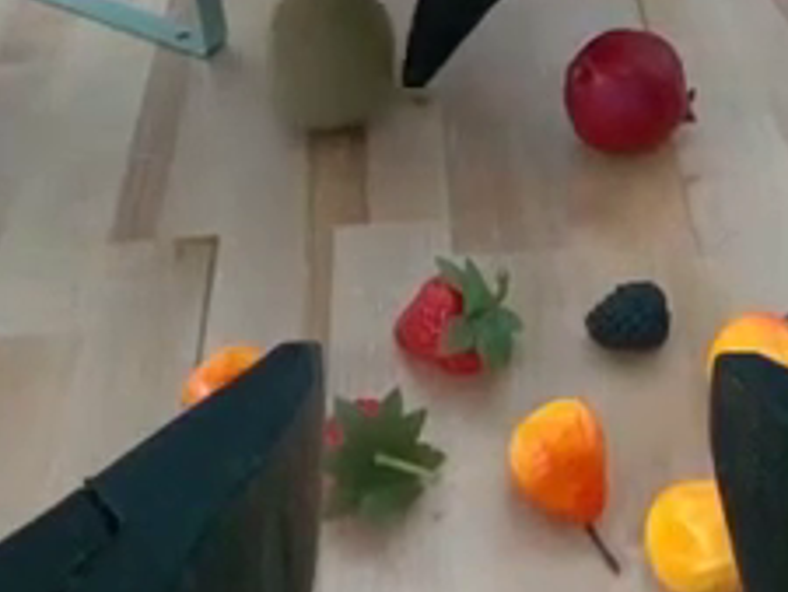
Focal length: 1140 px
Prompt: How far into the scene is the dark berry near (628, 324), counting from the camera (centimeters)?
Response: 36.4 cm.

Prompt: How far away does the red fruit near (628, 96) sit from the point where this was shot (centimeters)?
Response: 42.3 cm.

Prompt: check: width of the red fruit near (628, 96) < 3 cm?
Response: No.

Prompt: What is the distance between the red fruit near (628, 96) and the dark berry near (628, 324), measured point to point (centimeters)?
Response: 9.9 cm.

